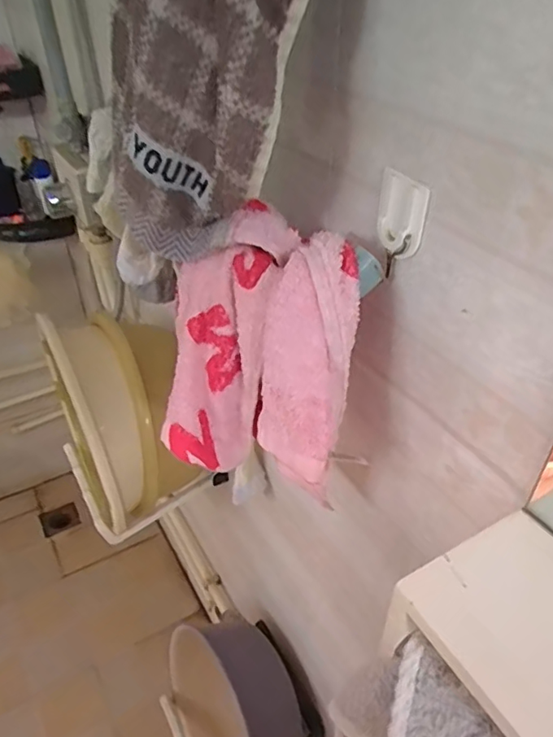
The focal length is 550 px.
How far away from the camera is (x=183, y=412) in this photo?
1.356 feet

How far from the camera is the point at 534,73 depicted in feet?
0.780

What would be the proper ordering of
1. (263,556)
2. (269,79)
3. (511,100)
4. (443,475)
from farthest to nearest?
(263,556) > (443,475) > (269,79) > (511,100)

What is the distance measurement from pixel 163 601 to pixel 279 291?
1.472 meters

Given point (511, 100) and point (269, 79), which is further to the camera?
point (269, 79)

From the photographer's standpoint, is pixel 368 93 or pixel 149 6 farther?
pixel 368 93

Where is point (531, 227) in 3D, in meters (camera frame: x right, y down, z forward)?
(0.119, -0.066, 0.258)

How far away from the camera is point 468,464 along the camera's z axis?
34.5cm

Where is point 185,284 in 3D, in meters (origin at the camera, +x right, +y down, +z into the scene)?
(-0.065, -0.059, 0.403)

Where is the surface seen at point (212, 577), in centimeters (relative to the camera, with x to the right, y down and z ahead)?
(-13.7, 44.9, 116.3)

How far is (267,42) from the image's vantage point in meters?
0.292

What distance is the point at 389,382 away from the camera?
1.321ft

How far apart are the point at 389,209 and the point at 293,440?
0.155 meters

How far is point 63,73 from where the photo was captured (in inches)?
35.19

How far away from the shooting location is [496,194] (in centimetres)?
27.3

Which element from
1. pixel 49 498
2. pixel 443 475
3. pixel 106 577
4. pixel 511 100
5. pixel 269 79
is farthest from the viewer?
pixel 49 498

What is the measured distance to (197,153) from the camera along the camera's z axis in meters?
0.349

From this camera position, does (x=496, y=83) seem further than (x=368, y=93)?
No

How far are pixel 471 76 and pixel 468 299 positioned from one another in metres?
0.108

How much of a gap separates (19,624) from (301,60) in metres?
1.641

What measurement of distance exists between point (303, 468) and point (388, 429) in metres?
0.090

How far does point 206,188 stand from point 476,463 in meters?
0.244

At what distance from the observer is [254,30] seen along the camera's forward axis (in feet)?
0.935
